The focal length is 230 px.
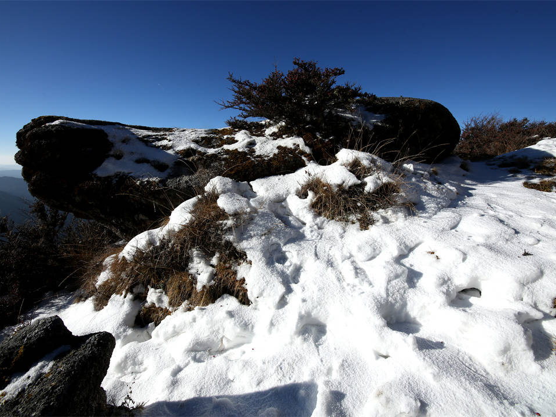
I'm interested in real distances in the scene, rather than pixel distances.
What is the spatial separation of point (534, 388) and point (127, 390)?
3156 mm

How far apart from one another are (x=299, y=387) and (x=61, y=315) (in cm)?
366

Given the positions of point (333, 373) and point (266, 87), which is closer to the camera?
point (333, 373)

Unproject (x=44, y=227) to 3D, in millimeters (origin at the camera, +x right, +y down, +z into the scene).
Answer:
(-6120, 488, 5816)

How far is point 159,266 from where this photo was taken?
9.52 feet

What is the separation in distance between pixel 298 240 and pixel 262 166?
5.30 ft

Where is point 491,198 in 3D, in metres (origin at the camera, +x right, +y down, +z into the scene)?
(3.32, -0.15, 3.69)

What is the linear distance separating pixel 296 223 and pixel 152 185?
7.92ft

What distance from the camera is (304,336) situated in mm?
2152

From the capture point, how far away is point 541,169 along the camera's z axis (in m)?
4.80

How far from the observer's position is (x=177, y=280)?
277 centimetres

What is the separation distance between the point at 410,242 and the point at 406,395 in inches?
63.4

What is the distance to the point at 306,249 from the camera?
281cm

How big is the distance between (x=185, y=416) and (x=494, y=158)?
8077 mm

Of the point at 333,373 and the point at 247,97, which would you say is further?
the point at 247,97

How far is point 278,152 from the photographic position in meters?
4.21

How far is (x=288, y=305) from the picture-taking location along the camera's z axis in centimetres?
235

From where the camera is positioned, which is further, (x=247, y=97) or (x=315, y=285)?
(x=247, y=97)

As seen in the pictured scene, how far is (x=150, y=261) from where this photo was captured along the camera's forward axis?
2.95 m

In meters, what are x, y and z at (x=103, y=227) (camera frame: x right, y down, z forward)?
(-4.68, 0.50, 6.01)

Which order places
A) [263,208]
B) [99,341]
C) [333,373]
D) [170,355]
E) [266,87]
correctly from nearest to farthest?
[99,341], [333,373], [170,355], [263,208], [266,87]

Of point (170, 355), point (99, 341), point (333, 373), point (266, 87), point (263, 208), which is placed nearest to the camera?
point (99, 341)

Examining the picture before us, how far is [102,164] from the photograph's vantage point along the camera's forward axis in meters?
3.86
